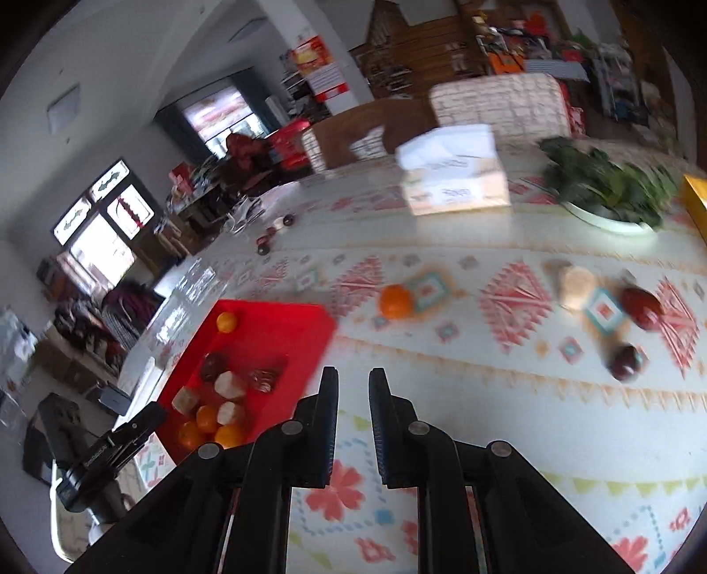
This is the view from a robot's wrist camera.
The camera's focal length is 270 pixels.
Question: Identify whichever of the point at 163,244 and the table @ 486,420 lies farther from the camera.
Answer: That would be the point at 163,244.

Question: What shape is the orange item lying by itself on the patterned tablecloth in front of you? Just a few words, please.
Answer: Round, like a ball.

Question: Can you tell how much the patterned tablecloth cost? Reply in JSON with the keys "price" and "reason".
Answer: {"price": null, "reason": "I can't tell what the tablecloth cost from the photo."}

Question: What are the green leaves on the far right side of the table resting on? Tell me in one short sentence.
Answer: The green leaves are resting on a white plate.

